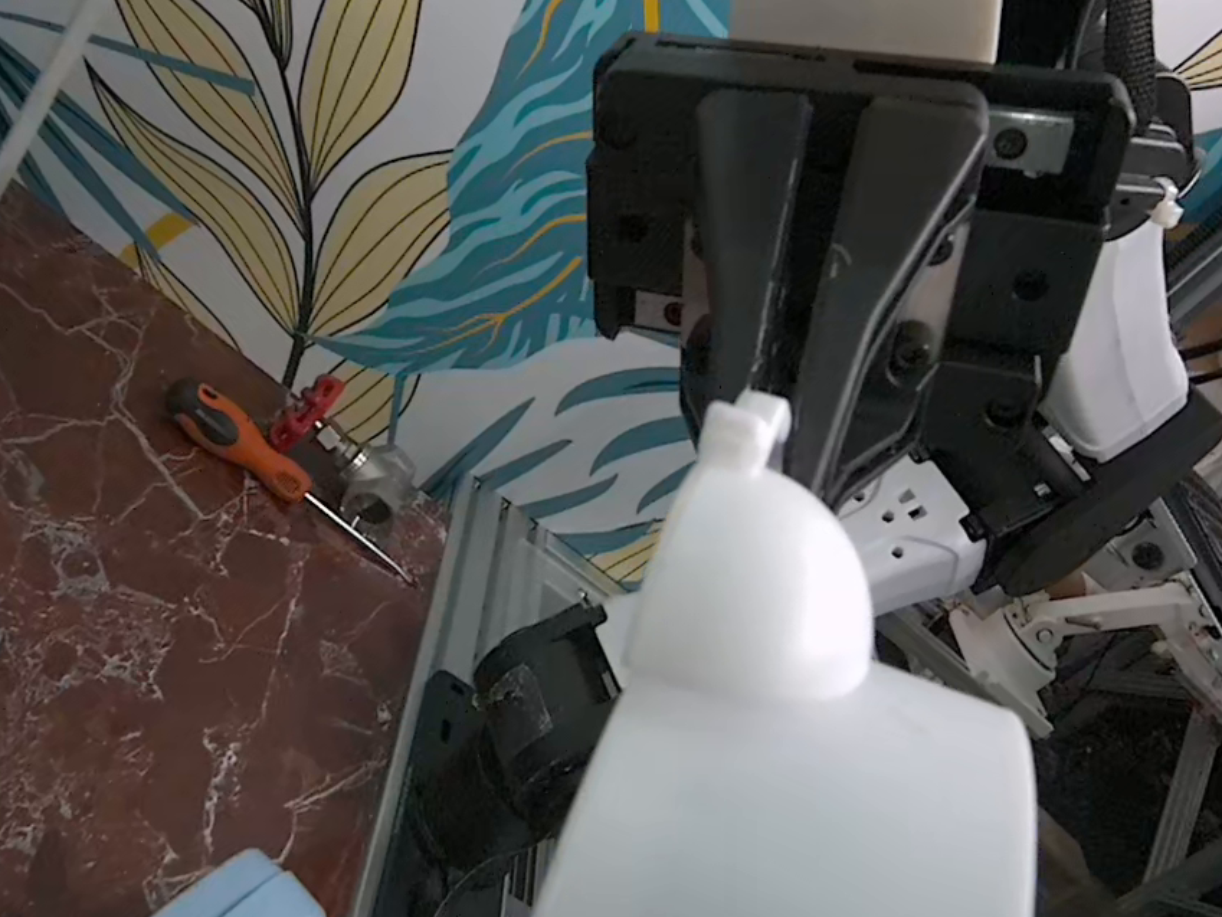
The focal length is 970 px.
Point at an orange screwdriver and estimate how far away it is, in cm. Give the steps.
Position in the image: (197, 408)
Edges: (171, 386), (409, 584)
Size in the image = √((409 − 171)² + (584 − 386)²) = 310 px
Actual size ≈ 19.5 cm
Depth = focal length × actual size / size in the image = 970 × 19.5 / 310 = 61.0 cm
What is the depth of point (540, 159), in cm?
68.1
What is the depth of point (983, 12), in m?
0.17
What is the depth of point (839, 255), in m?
0.15
